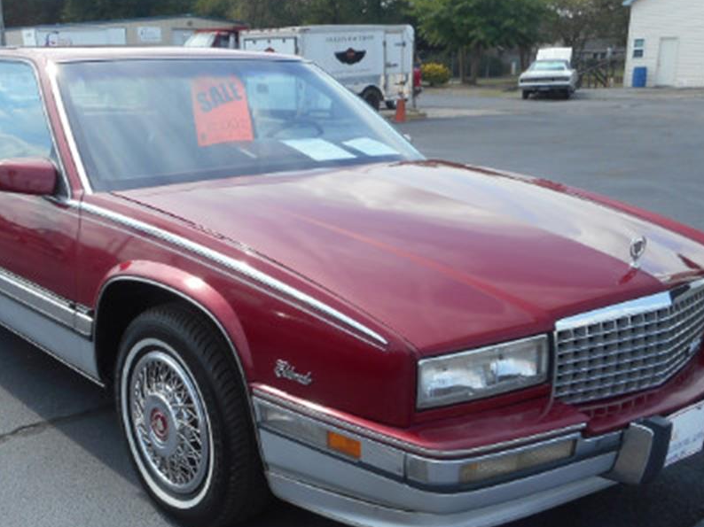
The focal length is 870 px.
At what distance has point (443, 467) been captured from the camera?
89.0 inches

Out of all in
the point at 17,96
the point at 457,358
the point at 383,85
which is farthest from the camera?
the point at 383,85

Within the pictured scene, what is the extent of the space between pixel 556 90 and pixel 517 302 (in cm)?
3222

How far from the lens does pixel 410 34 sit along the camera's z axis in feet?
83.7

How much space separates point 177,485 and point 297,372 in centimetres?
89

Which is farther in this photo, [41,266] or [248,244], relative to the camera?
[41,266]

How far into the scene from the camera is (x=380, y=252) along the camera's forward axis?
271 centimetres

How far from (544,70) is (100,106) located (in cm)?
3167

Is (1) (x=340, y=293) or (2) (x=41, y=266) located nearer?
(1) (x=340, y=293)

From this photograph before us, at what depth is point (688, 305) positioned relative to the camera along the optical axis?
2941 millimetres

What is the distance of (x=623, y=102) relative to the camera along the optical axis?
1203 inches

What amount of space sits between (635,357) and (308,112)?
6.76 feet

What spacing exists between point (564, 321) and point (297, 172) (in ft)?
4.90

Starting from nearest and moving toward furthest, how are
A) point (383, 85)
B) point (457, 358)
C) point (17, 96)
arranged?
point (457, 358), point (17, 96), point (383, 85)

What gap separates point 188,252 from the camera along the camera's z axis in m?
2.84

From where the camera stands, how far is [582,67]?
156 ft

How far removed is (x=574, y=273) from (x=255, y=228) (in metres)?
1.01

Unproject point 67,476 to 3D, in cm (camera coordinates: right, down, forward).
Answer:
(-116, 87, 345)

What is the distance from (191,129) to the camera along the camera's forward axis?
12.1 ft

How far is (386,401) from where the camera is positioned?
233cm

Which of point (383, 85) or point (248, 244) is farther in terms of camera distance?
point (383, 85)

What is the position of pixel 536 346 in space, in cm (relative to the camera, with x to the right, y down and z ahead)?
(51, 23, 248)

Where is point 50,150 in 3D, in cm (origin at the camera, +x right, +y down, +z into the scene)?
(-125, -47, 359)
